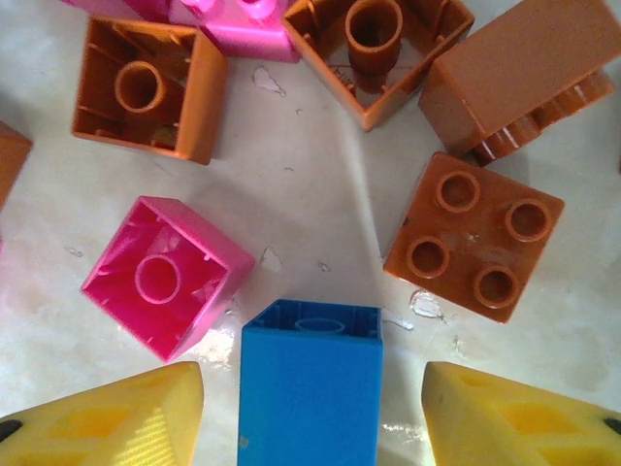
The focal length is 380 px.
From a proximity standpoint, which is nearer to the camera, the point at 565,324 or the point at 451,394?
the point at 451,394

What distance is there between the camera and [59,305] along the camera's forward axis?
5.10 inches

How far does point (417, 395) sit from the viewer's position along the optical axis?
0.364 feet

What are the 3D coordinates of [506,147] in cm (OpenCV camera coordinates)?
(4.2, -1.9, 8.1)

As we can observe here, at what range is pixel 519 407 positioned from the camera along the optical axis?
0.071 m

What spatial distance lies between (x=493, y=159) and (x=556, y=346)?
56 mm

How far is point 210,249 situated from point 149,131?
0.135 feet

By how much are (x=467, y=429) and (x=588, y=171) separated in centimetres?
7.6

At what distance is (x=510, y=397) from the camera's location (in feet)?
0.236

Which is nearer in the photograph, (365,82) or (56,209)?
(365,82)

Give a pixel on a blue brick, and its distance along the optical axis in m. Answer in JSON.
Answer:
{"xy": [310, 383], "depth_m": 0.083}

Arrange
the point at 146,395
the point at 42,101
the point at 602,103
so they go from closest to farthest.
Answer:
the point at 146,395, the point at 602,103, the point at 42,101

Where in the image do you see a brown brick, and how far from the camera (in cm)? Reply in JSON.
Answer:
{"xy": [473, 238], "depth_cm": 8.7}

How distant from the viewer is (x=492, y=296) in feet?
0.282

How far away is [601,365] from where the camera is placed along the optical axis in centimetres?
10.2

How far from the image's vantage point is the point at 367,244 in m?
0.112

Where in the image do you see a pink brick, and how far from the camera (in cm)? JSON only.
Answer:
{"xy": [165, 277], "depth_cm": 10.3}

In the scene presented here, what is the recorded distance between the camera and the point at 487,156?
0.296 feet

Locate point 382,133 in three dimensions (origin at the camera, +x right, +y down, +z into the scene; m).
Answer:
(0.021, -0.030, 0.109)

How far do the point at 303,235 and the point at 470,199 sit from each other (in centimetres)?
4.9
